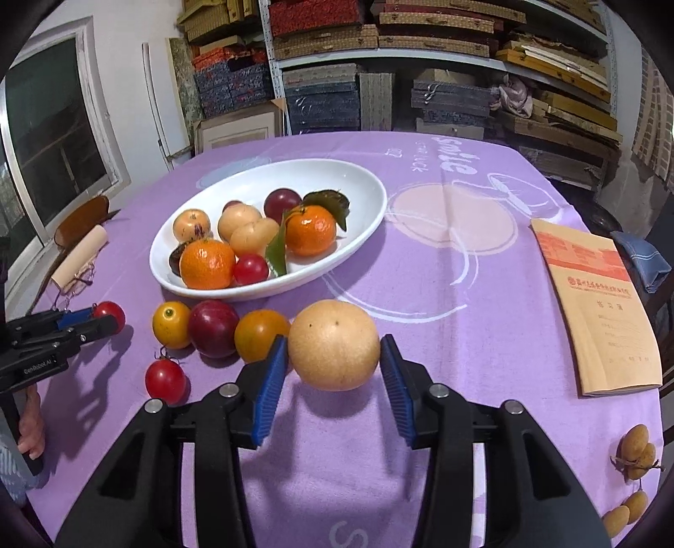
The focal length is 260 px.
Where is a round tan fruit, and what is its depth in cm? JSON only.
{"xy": [334, 345], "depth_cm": 11.2}
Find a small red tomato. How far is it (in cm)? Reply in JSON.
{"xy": [165, 380], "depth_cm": 13.1}
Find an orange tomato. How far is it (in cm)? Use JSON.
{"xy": [259, 335], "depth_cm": 14.4}
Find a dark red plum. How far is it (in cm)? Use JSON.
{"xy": [214, 328], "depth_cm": 14.9}
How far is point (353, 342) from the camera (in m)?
0.113
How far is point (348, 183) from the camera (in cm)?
29.3
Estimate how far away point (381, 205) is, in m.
0.222
